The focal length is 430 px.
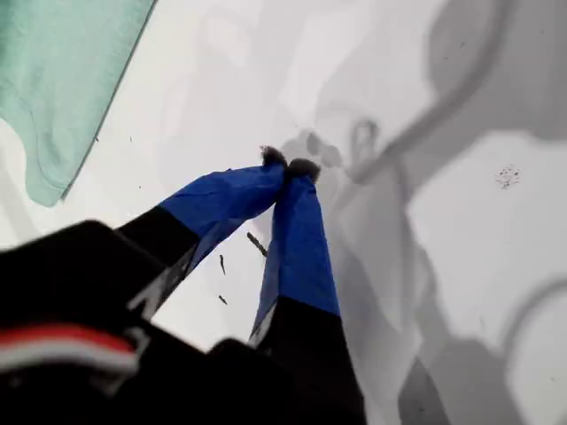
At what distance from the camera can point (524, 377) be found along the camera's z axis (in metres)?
0.123

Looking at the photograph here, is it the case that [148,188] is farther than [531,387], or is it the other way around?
[148,188]

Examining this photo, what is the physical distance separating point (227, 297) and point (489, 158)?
0.405ft

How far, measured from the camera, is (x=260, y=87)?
0.160 metres

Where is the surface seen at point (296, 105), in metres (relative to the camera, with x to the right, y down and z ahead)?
(0.005, -0.037, 0.151)

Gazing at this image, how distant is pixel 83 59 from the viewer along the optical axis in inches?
9.18

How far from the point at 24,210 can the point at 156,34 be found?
22.1cm

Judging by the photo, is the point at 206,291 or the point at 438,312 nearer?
the point at 438,312

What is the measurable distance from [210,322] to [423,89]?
140 millimetres

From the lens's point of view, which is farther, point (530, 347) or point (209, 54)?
point (209, 54)

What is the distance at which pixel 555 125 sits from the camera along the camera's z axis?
0.345 ft

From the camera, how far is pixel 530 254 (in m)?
0.115

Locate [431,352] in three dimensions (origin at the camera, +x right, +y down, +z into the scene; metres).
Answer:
(0.048, 0.045, 0.139)

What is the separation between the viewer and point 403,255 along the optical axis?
0.138 meters

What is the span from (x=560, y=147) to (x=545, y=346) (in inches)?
2.10

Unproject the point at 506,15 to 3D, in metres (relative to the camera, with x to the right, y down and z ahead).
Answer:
(0.055, -0.048, 0.107)

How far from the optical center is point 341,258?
0.153m

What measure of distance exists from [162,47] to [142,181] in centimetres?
6.6

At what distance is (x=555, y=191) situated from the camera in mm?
108

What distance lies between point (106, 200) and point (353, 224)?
0.159 metres

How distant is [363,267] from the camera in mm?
148
